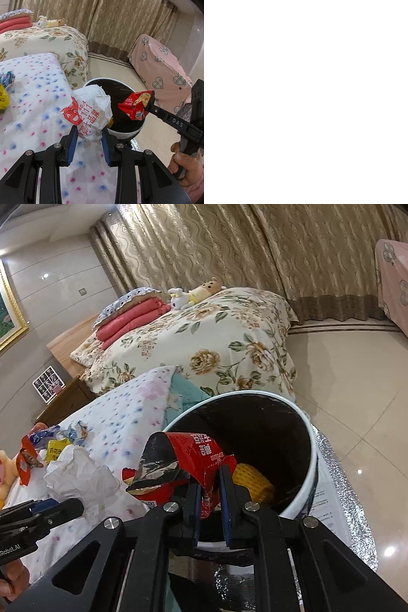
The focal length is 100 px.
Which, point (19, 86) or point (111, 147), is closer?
point (111, 147)

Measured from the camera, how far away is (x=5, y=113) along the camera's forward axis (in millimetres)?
108

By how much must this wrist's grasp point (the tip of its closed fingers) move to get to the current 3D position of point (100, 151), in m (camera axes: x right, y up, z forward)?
(0.018, -0.042, 0.009)

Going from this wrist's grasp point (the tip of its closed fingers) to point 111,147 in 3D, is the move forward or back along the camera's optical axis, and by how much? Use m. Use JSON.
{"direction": "back", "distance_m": 0.049}

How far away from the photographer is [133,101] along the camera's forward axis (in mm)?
185

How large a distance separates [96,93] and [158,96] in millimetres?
1454

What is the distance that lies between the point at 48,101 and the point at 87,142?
0.10 metres

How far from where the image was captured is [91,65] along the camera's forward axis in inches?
54.66

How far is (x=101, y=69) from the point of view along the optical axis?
1.40m

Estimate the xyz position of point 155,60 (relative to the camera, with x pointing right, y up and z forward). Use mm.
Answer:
(870, 646, 1262)

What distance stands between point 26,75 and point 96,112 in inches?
8.54

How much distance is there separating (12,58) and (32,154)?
0.99 metres

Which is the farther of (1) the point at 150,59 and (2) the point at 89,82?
(1) the point at 150,59

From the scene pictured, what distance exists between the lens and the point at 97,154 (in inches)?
5.25

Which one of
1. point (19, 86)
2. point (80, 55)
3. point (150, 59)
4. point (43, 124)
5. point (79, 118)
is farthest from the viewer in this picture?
point (150, 59)

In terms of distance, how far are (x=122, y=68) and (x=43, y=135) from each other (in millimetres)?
1792

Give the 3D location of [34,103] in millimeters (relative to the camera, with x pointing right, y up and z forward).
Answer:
(-123, -3, 148)

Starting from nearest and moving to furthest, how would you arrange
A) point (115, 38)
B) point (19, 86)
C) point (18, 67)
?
point (19, 86) → point (18, 67) → point (115, 38)

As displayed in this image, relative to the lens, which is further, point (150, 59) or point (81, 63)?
point (150, 59)

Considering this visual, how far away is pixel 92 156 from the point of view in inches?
5.07

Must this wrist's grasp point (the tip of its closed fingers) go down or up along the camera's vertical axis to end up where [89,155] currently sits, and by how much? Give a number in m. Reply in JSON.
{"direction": "down", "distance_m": 0.044}

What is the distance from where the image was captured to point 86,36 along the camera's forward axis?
5.013ft

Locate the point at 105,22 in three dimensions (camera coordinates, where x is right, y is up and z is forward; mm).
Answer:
(135, 1481, 1350)

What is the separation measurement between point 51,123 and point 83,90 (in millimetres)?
79

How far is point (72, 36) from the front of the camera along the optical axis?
0.67 metres

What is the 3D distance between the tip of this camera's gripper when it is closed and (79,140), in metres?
0.03

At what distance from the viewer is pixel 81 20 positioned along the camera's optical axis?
1255 millimetres
